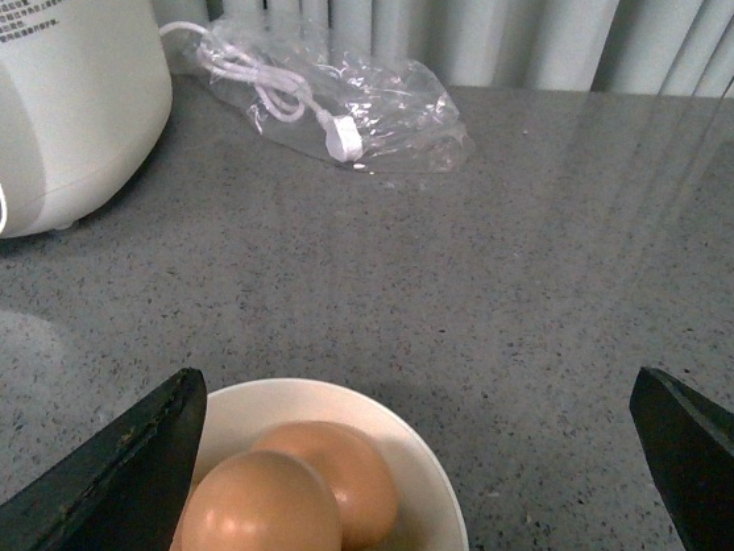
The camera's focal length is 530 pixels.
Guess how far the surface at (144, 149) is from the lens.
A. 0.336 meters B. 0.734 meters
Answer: A. 0.336 meters
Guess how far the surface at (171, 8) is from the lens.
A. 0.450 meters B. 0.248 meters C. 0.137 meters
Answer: A. 0.450 meters
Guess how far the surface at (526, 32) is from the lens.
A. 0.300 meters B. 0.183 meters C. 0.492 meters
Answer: C. 0.492 meters
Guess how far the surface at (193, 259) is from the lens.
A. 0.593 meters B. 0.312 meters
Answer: B. 0.312 meters
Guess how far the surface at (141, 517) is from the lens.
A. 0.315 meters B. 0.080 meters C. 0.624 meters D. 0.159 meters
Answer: B. 0.080 meters
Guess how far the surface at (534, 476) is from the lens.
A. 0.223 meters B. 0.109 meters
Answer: A. 0.223 meters
